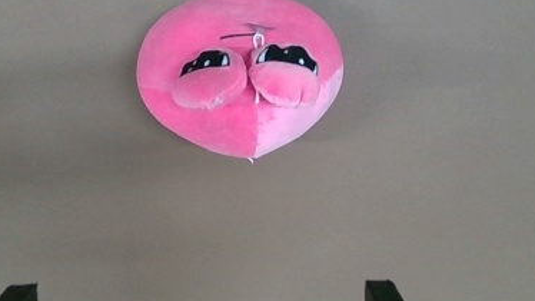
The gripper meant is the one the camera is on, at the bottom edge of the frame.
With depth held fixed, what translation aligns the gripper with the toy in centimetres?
1.3 cm to the right, 3.3 cm up.

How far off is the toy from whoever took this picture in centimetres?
40.6 cm.

